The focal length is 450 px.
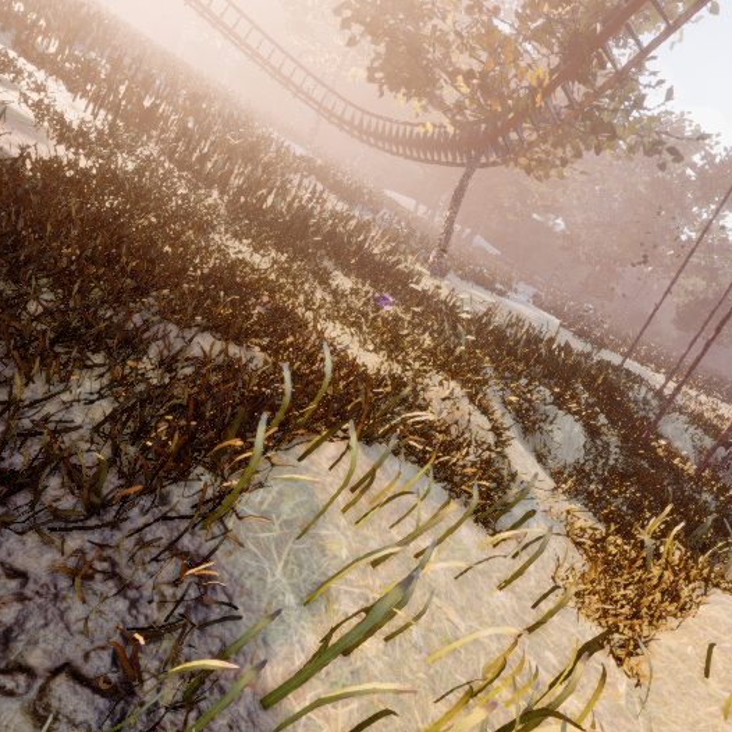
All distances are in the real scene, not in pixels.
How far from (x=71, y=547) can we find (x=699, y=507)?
14.4 m

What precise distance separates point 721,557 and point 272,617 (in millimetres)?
12163

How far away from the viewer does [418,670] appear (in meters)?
3.90

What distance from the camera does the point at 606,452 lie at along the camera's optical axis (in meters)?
12.3

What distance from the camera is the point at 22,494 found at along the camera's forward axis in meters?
2.87

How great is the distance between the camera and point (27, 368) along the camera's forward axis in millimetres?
3539

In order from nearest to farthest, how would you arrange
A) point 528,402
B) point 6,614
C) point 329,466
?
point 6,614 → point 329,466 → point 528,402

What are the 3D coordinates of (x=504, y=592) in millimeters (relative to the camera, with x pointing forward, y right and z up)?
(5978, 1890, -3055)

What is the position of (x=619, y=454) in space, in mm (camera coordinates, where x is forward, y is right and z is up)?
(12550, 7422, -2569)

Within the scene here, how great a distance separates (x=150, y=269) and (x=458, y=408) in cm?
563

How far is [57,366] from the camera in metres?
3.67

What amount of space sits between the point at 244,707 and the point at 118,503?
1449mm

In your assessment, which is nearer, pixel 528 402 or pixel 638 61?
pixel 528 402

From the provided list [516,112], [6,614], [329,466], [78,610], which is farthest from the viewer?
[516,112]

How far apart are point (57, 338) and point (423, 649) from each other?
430 cm

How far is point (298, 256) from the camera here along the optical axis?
498 inches

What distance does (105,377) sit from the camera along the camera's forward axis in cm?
416

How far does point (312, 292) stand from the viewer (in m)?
10.6

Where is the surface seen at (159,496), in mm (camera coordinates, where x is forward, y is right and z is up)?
(3370, -1488, -942)

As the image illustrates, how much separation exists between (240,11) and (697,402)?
1546 inches

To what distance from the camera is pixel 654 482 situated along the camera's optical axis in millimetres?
12988

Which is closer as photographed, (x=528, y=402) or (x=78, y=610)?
(x=78, y=610)

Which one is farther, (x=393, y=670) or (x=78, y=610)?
(x=393, y=670)
